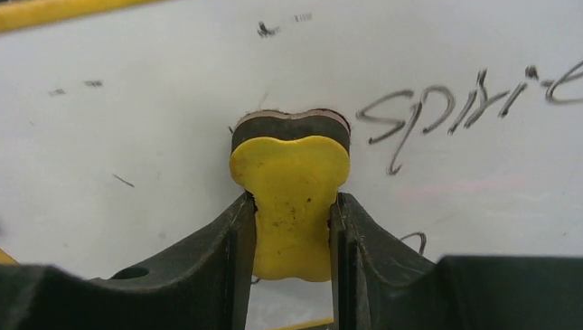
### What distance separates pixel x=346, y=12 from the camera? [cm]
10.4 cm

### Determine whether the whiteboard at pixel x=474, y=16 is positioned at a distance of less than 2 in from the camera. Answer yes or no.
no

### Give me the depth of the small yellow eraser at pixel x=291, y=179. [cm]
12.4 cm

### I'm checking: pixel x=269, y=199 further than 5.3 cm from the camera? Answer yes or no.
yes

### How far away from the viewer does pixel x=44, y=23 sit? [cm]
10.4 cm

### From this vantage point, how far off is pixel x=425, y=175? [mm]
148 mm

